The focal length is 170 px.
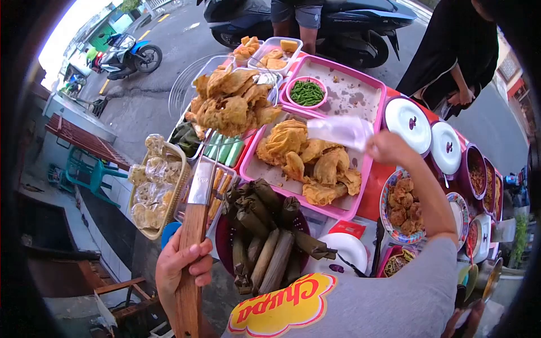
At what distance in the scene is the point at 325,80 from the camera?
0.586 meters

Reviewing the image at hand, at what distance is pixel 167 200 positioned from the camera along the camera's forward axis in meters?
0.476

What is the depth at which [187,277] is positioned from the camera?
167 millimetres

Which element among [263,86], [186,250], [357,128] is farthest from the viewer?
[357,128]

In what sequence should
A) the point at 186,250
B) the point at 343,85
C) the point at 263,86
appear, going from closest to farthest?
the point at 186,250 → the point at 263,86 → the point at 343,85

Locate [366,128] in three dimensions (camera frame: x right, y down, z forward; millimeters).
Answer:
(246, -128, 419)

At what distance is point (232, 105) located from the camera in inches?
12.06

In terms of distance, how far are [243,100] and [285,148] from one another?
198 millimetres

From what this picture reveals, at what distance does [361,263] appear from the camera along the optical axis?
16.16 inches

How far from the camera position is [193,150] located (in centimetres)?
55.9

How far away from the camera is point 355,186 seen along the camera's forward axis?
0.454 metres

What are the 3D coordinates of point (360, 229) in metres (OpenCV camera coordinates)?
(0.241, 0.155, 0.444)

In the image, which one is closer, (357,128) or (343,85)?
(357,128)

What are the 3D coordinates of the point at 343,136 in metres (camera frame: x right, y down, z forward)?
(0.170, -0.101, 0.417)

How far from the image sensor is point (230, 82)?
0.327 m

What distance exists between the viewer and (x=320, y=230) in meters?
0.474

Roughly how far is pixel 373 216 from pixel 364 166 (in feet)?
0.524

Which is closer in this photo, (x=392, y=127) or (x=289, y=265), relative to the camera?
(x=289, y=265)

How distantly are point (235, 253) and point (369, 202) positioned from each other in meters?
0.423

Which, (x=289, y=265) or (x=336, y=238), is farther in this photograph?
(x=336, y=238)

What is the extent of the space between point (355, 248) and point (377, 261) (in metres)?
0.105

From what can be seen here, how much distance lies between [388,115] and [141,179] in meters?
0.901

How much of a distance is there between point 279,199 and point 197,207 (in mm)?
219
